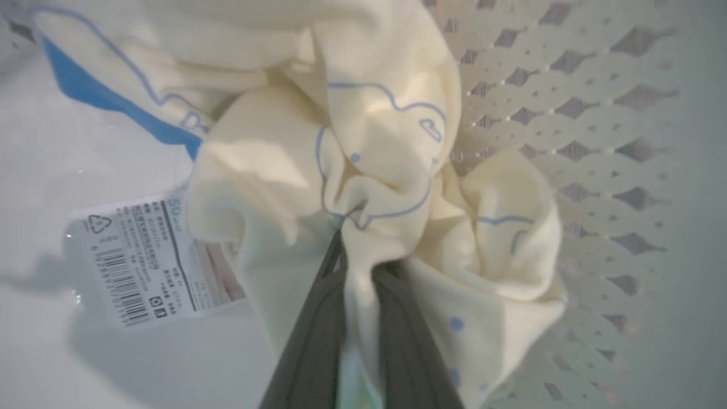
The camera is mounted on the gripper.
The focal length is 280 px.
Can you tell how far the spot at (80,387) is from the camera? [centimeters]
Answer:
11.8
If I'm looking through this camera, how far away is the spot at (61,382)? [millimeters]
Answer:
114
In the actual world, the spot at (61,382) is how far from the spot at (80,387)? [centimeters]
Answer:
0.8
